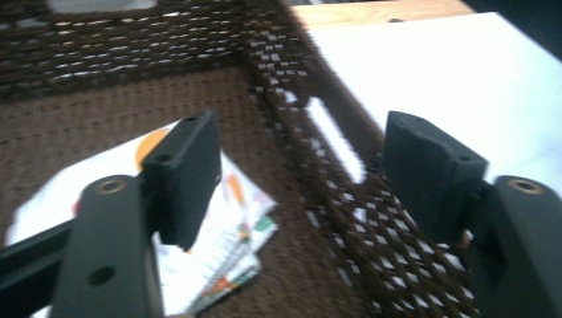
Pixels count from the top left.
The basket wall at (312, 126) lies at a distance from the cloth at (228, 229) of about 10.5 centimeters.
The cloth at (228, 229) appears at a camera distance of 19.1 centimeters.
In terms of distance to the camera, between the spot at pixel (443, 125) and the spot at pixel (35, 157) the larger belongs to the spot at pixel (443, 125).
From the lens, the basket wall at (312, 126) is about 23.6 centimeters away.
